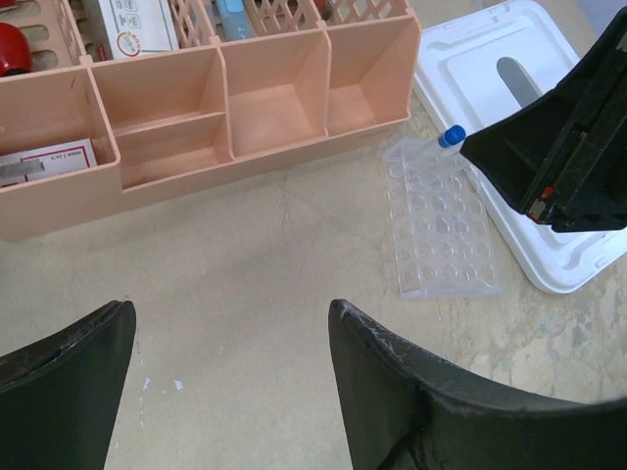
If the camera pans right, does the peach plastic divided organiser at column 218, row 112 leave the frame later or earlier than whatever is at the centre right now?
earlier
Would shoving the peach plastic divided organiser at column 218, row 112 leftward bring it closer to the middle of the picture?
no
